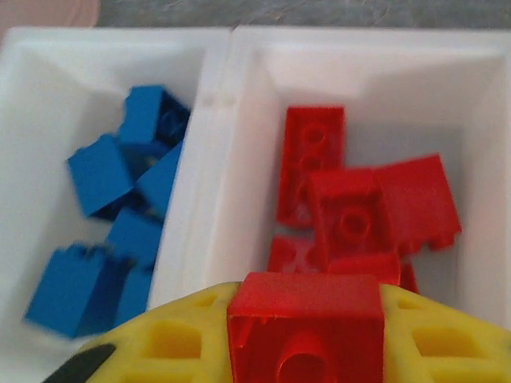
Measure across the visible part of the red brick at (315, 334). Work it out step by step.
Actual span ≈ 2.9 cm
Endpoints: (228, 334), (384, 334)
Span in pixels = 384 − 228 = 156 px
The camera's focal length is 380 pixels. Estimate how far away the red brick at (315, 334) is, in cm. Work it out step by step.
Depth = focal length × actual span / span in pixels = 380 × 2.9 / 156 = 7.1 cm
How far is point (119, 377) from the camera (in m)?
0.057
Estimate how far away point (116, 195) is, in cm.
20.0
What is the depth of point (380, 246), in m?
0.161
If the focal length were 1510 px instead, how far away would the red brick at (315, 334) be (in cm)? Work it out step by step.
Depth = focal length × actual span / span in pixels = 1510 × 2.9 / 156 = 28.1 cm
